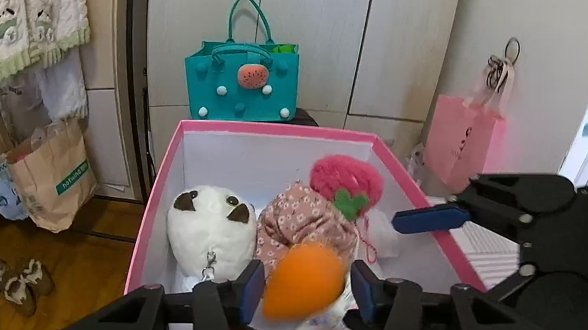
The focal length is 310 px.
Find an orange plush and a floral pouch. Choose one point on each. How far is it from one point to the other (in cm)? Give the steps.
Orange plush: pixel (303, 284), depth ≈ 14.7 cm
Floral pouch: pixel (301, 221), depth ≈ 23.6 cm
Gap across the image ≈ 2.4 cm
Depth gap = 23.6 − 14.7 = 8.9 cm
Total distance = √(gap across the image² + depth gap²) = √(2.4² + 8.9²) = 9.2 cm
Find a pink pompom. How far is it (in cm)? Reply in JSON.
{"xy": [346, 180], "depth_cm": 23.6}
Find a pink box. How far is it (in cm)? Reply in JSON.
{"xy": [276, 131], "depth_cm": 29.5}
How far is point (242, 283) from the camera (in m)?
0.117
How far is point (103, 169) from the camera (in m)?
1.130
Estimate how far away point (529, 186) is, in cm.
15.7
